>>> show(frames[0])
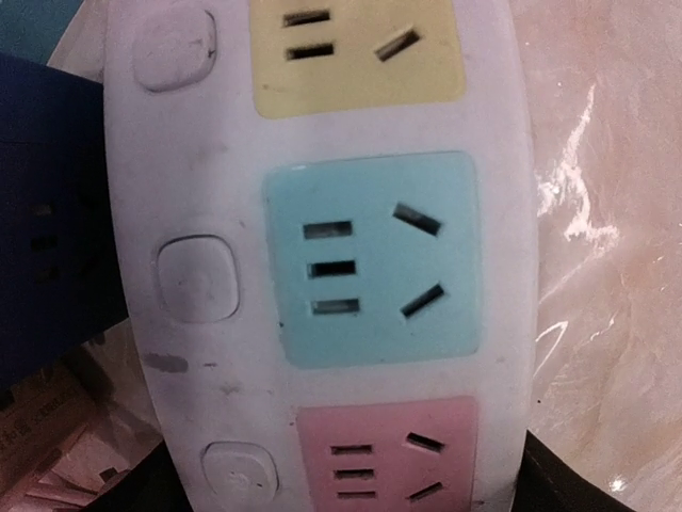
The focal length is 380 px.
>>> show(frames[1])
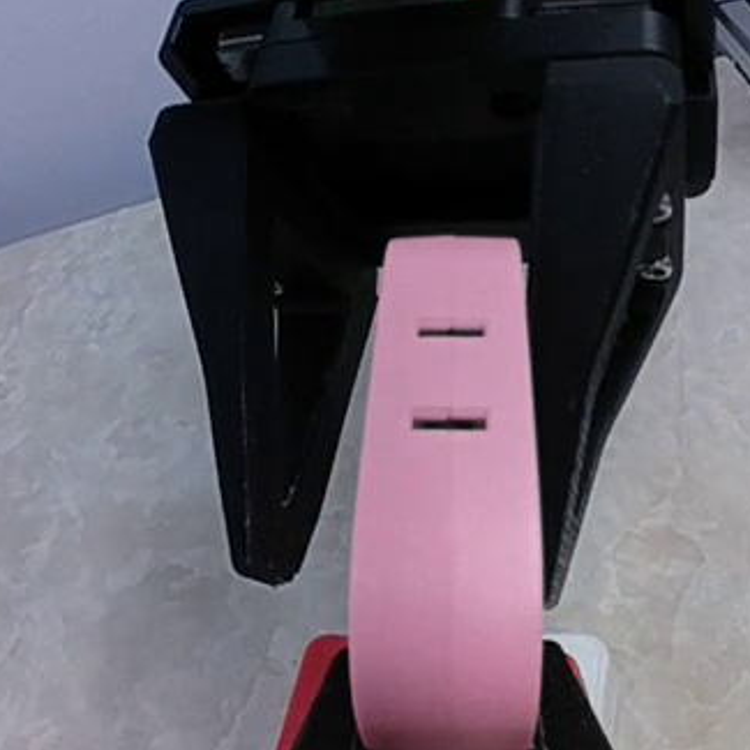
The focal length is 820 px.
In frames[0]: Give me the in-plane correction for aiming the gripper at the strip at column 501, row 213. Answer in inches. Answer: 0.9 inches to the right, 2.7 inches up
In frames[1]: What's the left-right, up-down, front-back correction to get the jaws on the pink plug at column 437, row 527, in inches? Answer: 0.0 inches to the left, 1.5 inches up, 0.4 inches back
